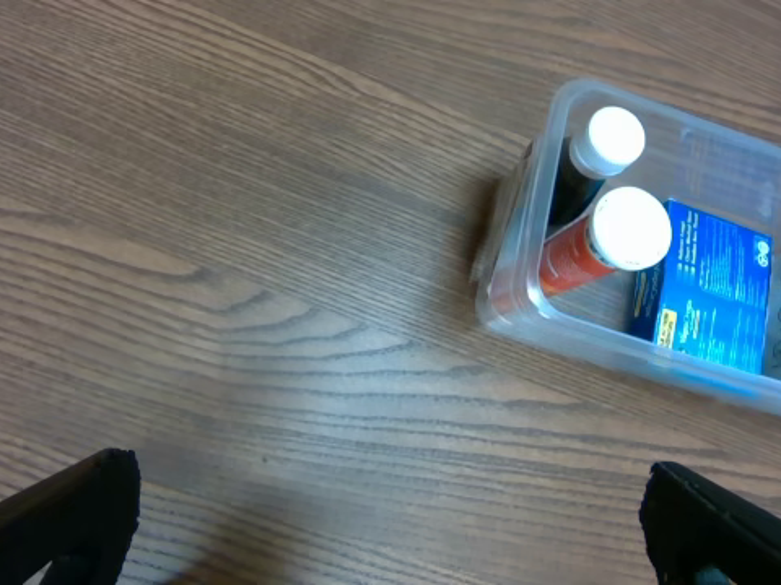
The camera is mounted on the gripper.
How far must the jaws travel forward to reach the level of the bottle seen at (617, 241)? about 12.4 cm
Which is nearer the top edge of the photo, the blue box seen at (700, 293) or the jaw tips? the blue box seen at (700, 293)
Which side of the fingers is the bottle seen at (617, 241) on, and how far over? right: 8.9 cm
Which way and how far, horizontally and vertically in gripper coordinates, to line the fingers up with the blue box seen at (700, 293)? right: 19.7 cm and down: 7.4 cm
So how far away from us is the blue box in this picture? about 33.3 cm
